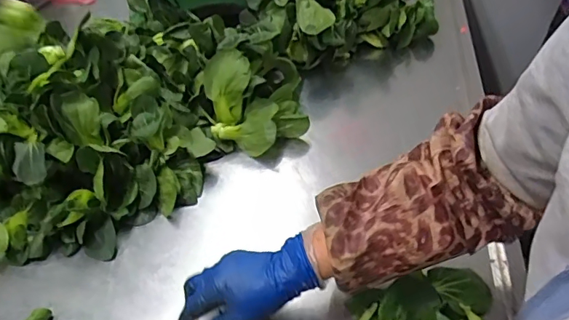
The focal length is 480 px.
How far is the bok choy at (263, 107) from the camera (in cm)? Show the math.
Edge pixels: (247, 57), (248, 156)
Actual span ≈ 14.6 cm
Span in the image = √((248 - 247)² + (156 - 57)²) = 99 px
Depth = focal length × actual span / span in the image = 480 × 14.6 / 99 = 70.8 cm
